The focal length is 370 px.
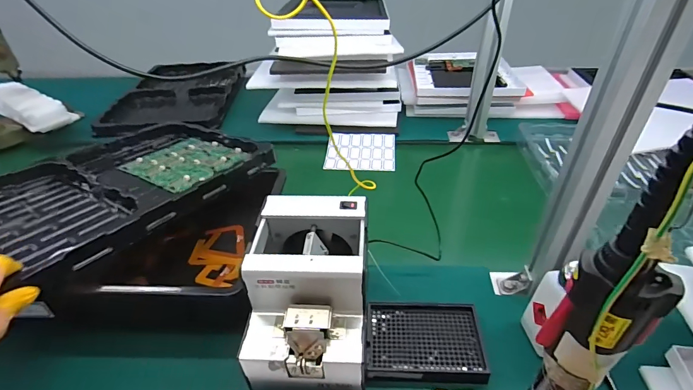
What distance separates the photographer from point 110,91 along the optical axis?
1074mm

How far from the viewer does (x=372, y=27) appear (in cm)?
77.0

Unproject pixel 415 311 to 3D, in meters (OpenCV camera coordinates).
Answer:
(0.090, 0.150, 0.474)

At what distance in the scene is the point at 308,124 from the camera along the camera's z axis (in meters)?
0.88

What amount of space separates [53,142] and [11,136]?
0.07 meters

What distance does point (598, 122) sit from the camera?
35.1cm

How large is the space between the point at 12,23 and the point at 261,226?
3.153 feet

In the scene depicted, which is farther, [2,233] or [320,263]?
[2,233]

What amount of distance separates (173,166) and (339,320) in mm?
432

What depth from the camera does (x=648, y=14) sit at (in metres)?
0.29

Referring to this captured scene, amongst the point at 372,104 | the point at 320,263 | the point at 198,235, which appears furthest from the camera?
the point at 372,104

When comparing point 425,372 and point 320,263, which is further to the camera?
point 425,372

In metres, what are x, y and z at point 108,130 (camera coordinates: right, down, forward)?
(-0.583, -0.157, 0.921)

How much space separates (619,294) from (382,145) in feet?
2.22

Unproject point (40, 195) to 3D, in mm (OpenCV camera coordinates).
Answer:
(-466, 1, 575)

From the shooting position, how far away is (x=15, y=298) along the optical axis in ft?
1.27

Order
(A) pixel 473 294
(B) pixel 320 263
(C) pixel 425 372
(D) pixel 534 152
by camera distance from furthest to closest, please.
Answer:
1. (D) pixel 534 152
2. (A) pixel 473 294
3. (C) pixel 425 372
4. (B) pixel 320 263

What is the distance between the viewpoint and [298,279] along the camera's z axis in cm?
37.7

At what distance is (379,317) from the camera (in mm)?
468

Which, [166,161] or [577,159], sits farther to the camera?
[166,161]

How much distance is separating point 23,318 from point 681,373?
74.8cm

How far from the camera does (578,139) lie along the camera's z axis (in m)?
0.38

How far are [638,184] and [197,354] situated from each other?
80.2 centimetres
